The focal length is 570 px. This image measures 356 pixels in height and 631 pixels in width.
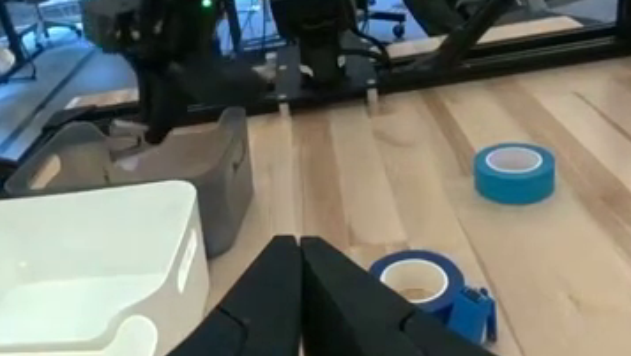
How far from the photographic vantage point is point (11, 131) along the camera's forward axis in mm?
3136

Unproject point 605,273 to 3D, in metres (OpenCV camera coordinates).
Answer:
(0.189, 0.063, 0.403)

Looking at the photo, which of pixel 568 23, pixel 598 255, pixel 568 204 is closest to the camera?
pixel 598 255

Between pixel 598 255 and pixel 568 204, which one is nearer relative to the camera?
pixel 598 255

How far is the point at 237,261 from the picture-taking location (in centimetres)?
46.2

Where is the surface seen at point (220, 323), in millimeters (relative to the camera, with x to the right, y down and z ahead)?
(-12, 18, 70)

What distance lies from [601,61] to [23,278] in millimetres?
666

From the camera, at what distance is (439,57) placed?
2.288ft

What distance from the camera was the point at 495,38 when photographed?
30.48 inches

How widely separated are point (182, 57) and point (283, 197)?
0.542 feet

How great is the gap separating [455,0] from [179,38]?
1.92m

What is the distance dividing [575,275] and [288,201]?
239 mm

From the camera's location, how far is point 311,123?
670 mm

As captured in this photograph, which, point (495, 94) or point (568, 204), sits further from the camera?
point (495, 94)

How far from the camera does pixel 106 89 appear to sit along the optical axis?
3.36 metres

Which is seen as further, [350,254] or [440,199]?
[440,199]

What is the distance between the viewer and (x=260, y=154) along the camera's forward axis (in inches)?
24.42

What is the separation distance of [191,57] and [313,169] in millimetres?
186

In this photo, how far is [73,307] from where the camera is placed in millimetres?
435

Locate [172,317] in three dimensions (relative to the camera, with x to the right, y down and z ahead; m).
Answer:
(-0.090, 0.088, 0.354)

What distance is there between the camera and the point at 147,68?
1.465 ft

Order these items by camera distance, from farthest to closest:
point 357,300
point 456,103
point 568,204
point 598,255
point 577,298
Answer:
point 456,103, point 568,204, point 598,255, point 577,298, point 357,300

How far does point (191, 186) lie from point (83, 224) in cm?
10.0
